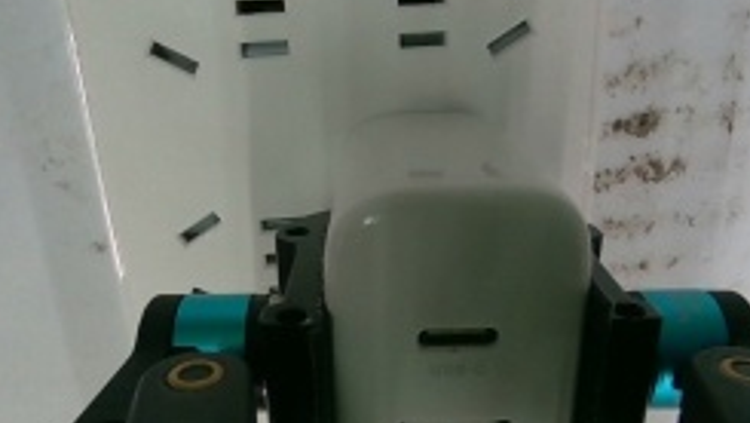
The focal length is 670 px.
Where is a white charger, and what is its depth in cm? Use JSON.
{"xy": [460, 255], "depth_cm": 7.9}
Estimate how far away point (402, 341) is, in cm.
8.2
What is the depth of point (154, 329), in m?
0.088
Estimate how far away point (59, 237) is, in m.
0.143
